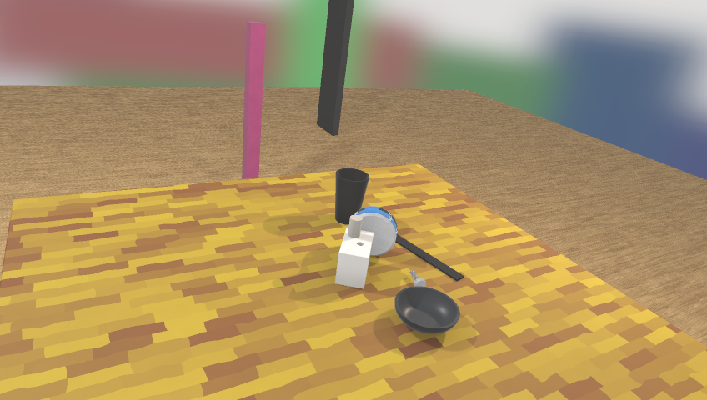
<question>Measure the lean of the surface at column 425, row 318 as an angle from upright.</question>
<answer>90 deg</answer>
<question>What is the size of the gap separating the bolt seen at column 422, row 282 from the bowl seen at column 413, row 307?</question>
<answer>3 centimetres</answer>
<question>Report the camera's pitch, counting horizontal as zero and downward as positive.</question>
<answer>25 deg</answer>
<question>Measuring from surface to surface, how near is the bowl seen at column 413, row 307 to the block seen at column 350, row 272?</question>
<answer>6 centimetres</answer>
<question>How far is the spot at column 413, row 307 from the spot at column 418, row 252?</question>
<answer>17 centimetres</answer>
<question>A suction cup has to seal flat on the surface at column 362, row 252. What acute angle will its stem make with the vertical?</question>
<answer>1 deg</answer>
